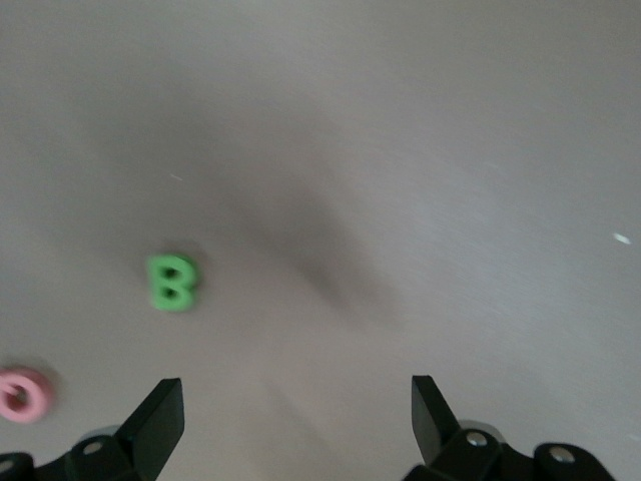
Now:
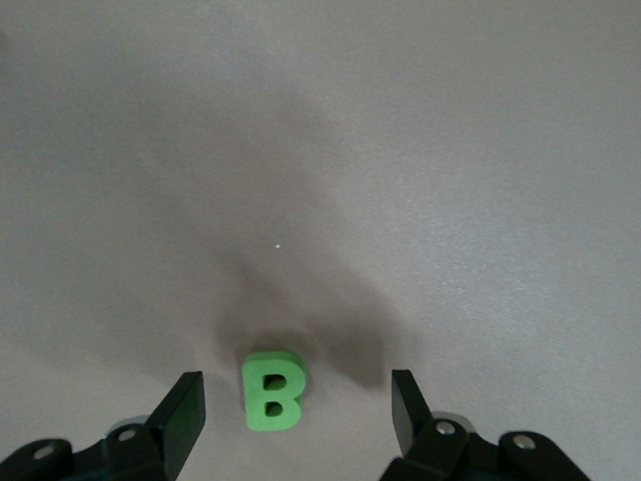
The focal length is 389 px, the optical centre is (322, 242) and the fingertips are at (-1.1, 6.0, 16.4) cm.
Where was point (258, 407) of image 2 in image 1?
[160, 291]
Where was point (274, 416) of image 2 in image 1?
[172, 299]
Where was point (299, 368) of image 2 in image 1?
[190, 266]
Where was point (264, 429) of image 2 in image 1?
[165, 308]
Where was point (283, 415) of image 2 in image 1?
[180, 300]
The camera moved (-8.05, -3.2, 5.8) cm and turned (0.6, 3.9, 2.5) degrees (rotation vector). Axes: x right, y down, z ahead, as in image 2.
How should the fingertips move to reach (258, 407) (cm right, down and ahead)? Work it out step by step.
In image 1: (160, 291)
Lens distortion: small
Without the rotation = (160, 291) rotated by (-0.6, -3.9, -2.5) degrees = (130, 305)
Parallax in x = 130 - 258 = -128 px
Pixels from centre = 130 - 322 = -192 px
Depth = (focal length * move right - pixels from centre * move ahead) / parallax = (389 * (-8.05) - (-192) * 5.8) / (-128) = (-3131.45 - (-1113.6)) / (-128) = -2017.85 / (-128) = 15.8 cm
Right of the camera = (x - centre x) * depth / focal length = (258 - 322) * 15.8 / 389 = -2.6 cm
Down from the camera = (y - centre y) * depth / focal length = (407 - 242) * 15.8 / 389 = 6.7 cm
Offset = (right, down, depth) - fingertips = (-2.6, 6.7, 15.8) - (-1.1, 6.0, 16.4) = (-1.5, 0.7, -0.6) cm
Is that point where the fingertips would close? yes
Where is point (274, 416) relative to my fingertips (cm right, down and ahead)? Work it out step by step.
In image 1: (172, 299)
Lens distortion: small
Without the rotation = (172, 299) rotated by (-0.6, -3.9, -2.5) degrees = (143, 312)
Parallax in x = 143 - 274 = -131 px
Pixels from centre = 143 - 322 = -179 px
Depth = (focal length * move right - pixels from centre * move ahead) / parallax = (389 * (-8.05) - (-179) * 5.8) / (-131) = (-3131.45 - (-1038.2)) / (-131) = -2093.25 / (-131) = 16.0 cm
Right of the camera = (x - centre x) * depth / focal length = (274 - 322) * 16.0 / 389 = -2.0 cm
Down from the camera = (y - centre y) * depth / focal length = (416 - 242) * 16.0 / 389 = 7.2 cm
Offset = (right, down, depth) - fingertips = (-2.0, 7.2, 16.0) - (-1.1, 6.0, 16.4) = (-0.9, 1.2, -0.4) cm
Is that point where the fingertips would close? maybe
